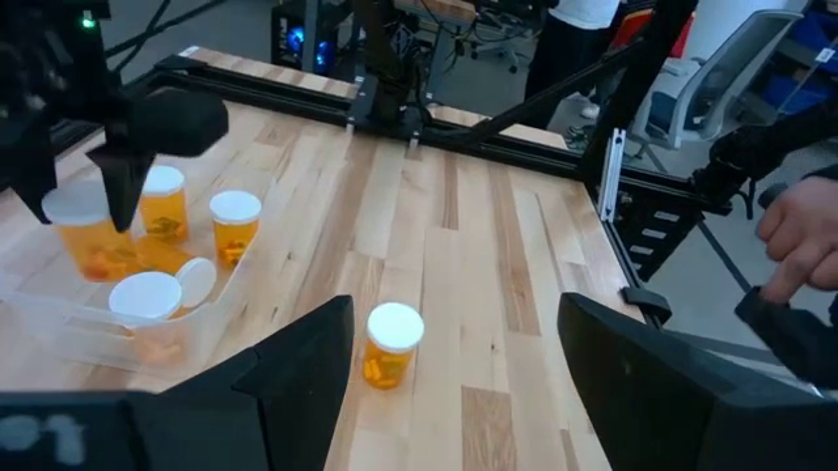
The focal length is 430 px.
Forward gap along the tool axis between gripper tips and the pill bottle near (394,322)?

19.9 centimetres from the fingertips.

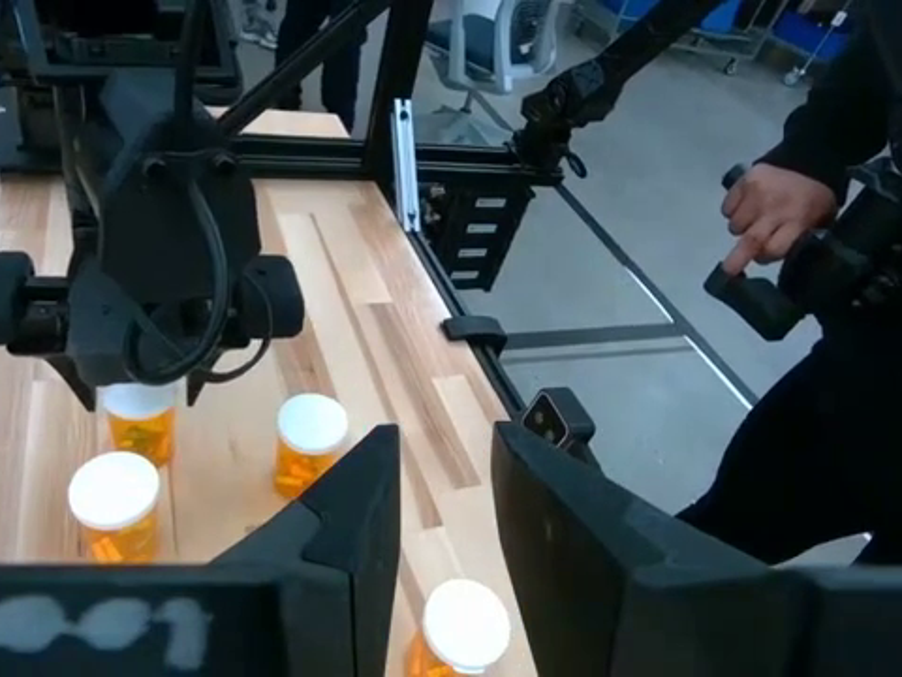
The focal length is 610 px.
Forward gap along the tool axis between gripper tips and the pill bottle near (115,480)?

18.7 centimetres from the fingertips.

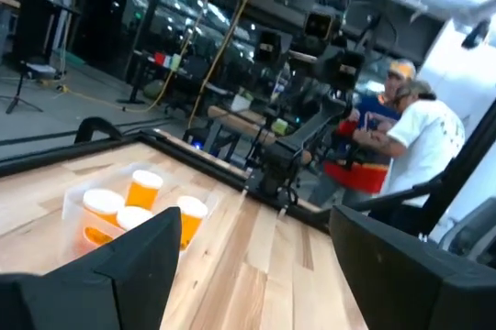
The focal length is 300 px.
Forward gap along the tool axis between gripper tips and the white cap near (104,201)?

20.5 centimetres from the fingertips.

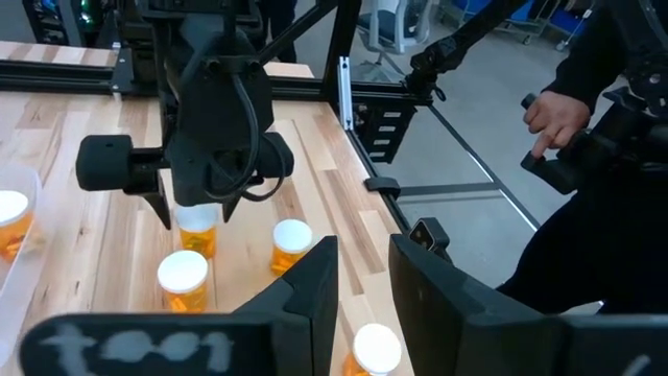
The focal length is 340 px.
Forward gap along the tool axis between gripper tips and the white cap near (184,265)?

18.9 centimetres from the fingertips.

